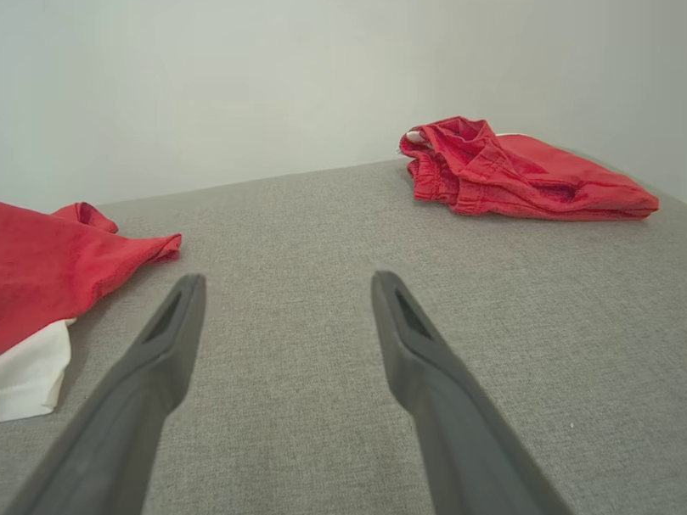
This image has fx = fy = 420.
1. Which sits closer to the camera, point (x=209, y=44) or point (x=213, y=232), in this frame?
Point (x=213, y=232).
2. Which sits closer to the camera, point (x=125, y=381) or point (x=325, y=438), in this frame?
Point (x=125, y=381).
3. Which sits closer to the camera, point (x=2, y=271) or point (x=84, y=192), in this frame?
Point (x=2, y=271).
